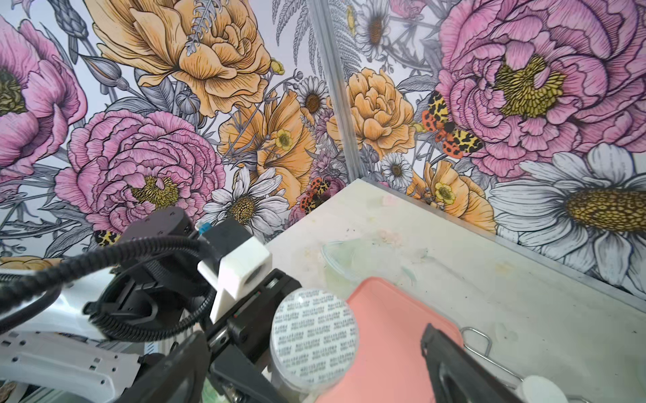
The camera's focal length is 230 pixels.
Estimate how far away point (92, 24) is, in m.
0.430
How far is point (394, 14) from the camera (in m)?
0.497
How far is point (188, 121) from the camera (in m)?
0.568
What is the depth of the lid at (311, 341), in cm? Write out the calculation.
Actual size: about 5.1 cm
Edges: (270, 341), (358, 341)
Size in the image = 358 - 270 = 88 px
Distance = focal length * actual size / size in the image = 230 * 5.1 / 88 = 13.3 cm
